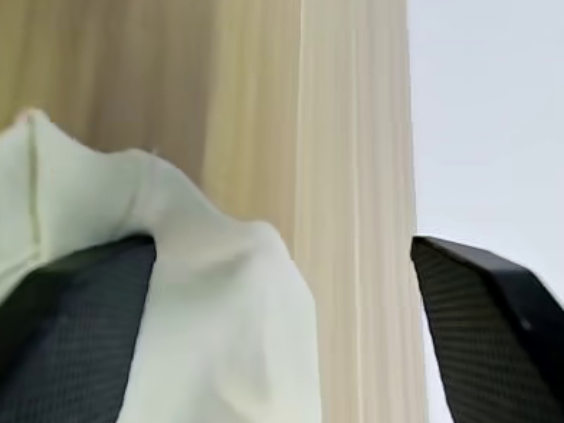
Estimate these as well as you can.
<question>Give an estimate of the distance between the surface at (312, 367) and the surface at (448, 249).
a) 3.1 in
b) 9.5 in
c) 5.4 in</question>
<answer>a</answer>
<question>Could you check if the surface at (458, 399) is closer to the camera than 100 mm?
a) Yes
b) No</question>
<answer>a</answer>
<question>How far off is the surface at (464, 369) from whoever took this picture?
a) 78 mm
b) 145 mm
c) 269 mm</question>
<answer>a</answer>
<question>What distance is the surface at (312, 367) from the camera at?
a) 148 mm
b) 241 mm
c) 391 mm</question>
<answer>a</answer>
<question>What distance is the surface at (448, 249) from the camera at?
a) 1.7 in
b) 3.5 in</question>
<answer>b</answer>
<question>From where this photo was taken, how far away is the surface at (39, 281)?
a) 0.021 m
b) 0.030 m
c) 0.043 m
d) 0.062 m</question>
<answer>d</answer>
